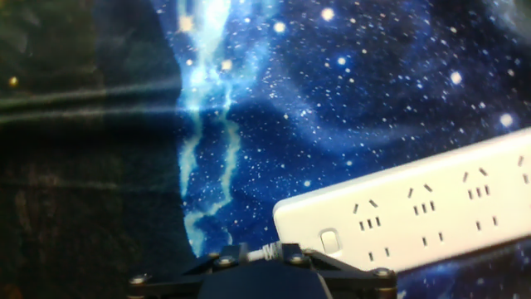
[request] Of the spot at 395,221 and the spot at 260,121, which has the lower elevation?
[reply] spot at 260,121
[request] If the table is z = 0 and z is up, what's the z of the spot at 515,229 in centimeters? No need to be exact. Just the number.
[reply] 3
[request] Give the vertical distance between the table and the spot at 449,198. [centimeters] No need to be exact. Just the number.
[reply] 3
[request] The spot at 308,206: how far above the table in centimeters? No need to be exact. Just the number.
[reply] 2
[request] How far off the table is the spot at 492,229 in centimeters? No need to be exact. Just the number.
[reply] 3
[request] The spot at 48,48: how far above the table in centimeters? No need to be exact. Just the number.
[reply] 0
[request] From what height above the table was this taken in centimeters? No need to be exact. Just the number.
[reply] 30
